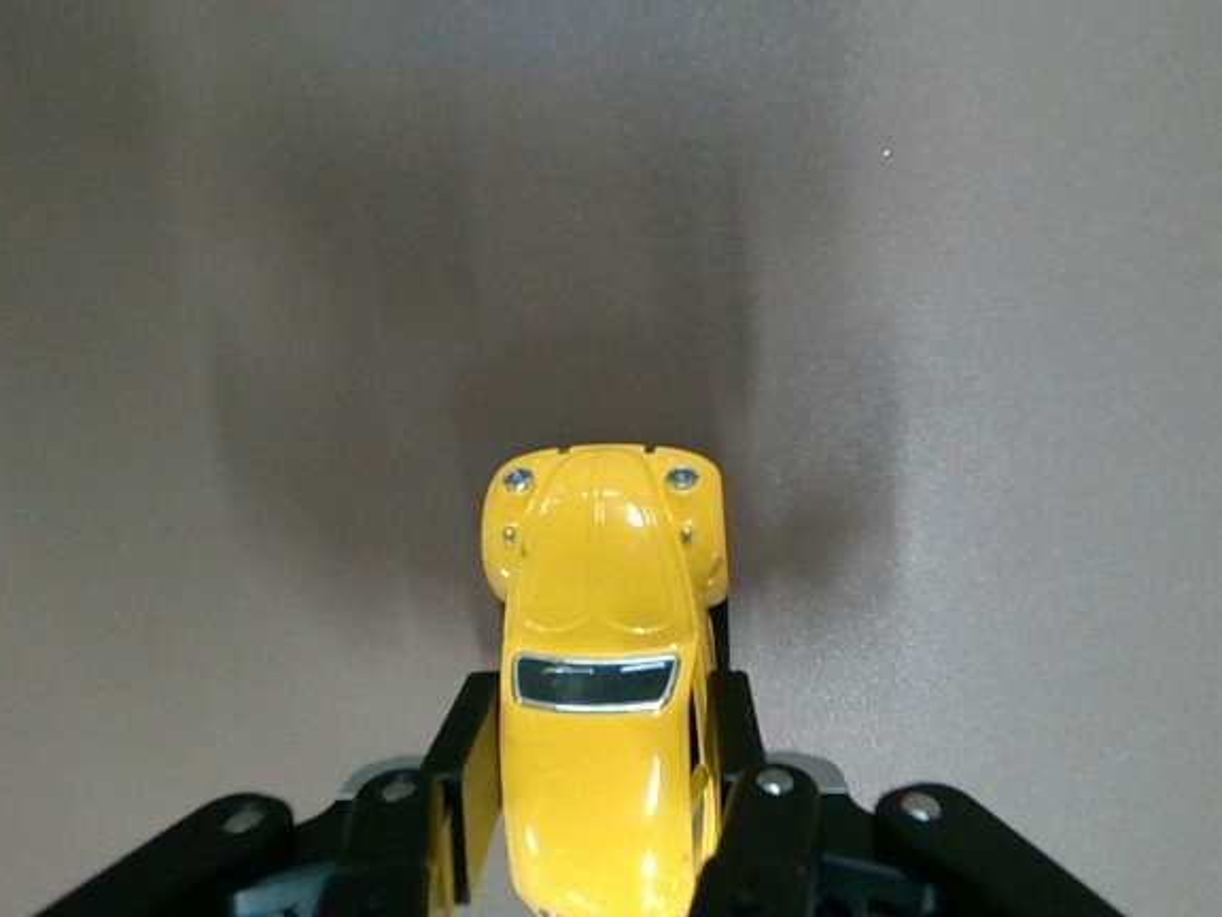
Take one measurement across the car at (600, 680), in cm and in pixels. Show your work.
Physical size ~ 3.5 cm
Endpoints: (501, 680), (705, 680)
Size in the image = 705 - 501 = 204 px
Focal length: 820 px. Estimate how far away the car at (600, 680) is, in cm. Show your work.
Depth = focal length * physical size / size in the image = 820 * 3.5 / 204 = 14.1 cm
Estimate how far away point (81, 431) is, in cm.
17.6
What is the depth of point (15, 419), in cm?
17.6
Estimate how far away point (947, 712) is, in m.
0.171
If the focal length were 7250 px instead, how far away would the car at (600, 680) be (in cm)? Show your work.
Depth = focal length * physical size / size in the image = 7250 * 3.5 / 204 = 124.4 cm
